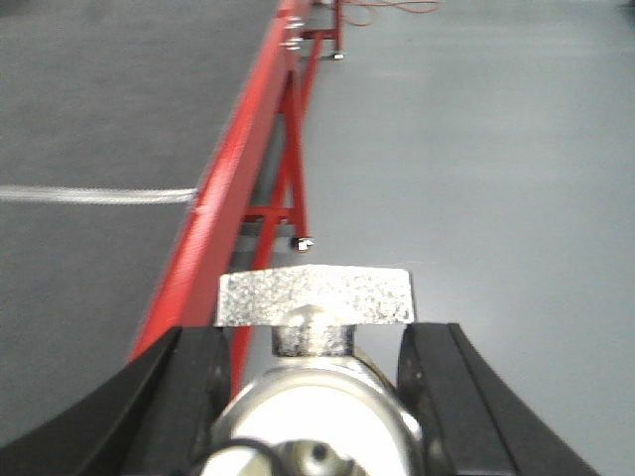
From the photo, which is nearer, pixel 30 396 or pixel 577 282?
pixel 30 396

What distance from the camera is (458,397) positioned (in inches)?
3.55

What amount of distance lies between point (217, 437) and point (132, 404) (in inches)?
0.68

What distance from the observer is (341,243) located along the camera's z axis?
171.7cm

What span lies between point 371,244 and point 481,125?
2.880 feet

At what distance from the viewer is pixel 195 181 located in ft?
2.176

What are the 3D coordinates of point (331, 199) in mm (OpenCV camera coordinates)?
(100, -63, 1890)

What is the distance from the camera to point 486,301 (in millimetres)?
1520

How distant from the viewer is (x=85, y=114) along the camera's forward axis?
812mm

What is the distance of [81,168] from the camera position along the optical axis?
70.7 centimetres

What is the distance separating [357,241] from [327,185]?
324 mm

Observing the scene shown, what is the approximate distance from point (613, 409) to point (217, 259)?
3.843ft

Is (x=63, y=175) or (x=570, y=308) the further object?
(x=570, y=308)

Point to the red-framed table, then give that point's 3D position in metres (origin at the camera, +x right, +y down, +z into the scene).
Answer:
(238, 168), at (-0.101, -0.072, 0.736)

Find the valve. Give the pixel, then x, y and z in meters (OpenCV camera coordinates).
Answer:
(314, 336), at (0.002, 0.027, 0.111)

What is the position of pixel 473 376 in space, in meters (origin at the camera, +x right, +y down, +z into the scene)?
(0.033, 0.031, 0.097)

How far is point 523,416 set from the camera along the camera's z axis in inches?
3.33

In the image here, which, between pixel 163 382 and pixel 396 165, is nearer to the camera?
pixel 163 382

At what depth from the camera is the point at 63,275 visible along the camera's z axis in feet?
1.805
